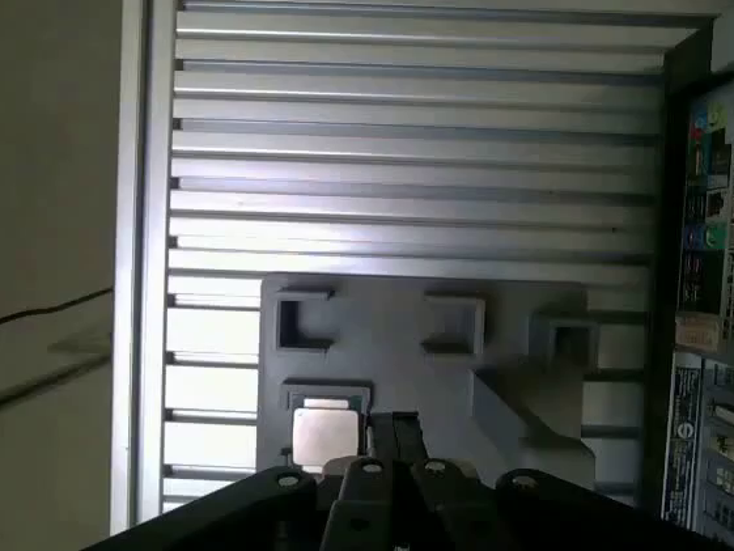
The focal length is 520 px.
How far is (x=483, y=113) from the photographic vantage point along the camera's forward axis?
0.346 m

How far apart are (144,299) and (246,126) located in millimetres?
138

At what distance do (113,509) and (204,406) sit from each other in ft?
0.320

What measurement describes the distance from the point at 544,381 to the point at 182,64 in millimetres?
325

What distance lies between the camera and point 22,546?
1.197 m

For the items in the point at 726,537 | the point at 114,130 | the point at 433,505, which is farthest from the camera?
the point at 114,130

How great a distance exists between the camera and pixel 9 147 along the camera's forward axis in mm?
1155

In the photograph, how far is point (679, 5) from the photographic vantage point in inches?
13.56

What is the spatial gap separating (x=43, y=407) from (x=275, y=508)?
52.27 inches

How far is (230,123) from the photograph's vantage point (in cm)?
34.6

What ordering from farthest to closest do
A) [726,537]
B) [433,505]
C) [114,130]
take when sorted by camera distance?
[114,130] > [726,537] > [433,505]

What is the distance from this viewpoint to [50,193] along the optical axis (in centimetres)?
115.9

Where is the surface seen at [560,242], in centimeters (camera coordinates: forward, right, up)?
(35.0, 13.0, 2.2)

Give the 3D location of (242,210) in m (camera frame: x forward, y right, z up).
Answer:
(0.348, -0.084, 0.044)

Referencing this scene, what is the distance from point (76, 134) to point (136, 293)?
1.012 meters

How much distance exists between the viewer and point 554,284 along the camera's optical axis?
1.140 feet

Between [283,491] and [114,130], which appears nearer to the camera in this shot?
[283,491]

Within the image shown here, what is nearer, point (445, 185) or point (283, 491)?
point (283, 491)

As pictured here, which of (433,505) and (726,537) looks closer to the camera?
(433,505)

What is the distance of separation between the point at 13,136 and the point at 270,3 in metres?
1.111

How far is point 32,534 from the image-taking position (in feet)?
3.922

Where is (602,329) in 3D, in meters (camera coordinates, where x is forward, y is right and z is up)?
(0.352, 0.159, -0.036)

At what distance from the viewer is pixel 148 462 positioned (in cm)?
35.3
